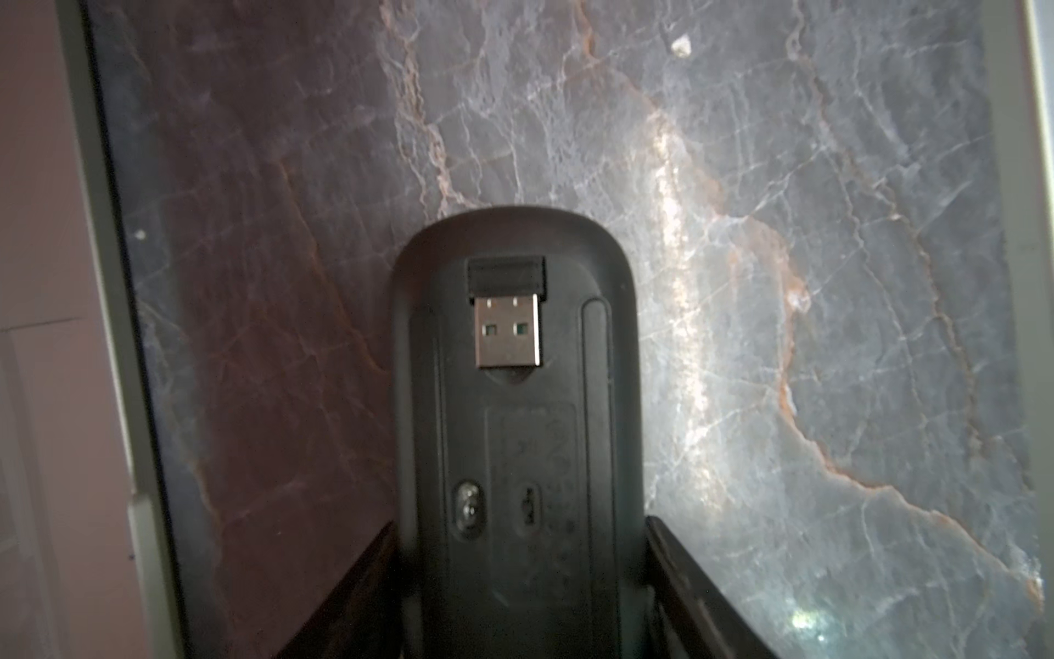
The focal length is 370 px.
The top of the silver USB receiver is 2.6 cm above the work surface.
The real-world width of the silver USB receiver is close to 1.3 cm.
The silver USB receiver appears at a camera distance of 7.1 cm.
